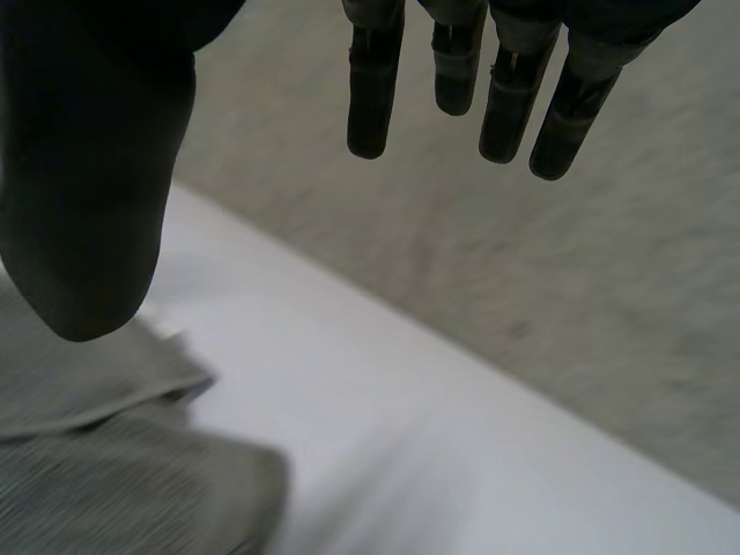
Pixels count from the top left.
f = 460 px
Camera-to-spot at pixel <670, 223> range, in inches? 22
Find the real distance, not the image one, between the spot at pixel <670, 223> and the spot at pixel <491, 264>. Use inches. 9
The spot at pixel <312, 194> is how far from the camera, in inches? 31
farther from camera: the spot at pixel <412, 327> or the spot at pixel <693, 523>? spot at pixel <412, 327>
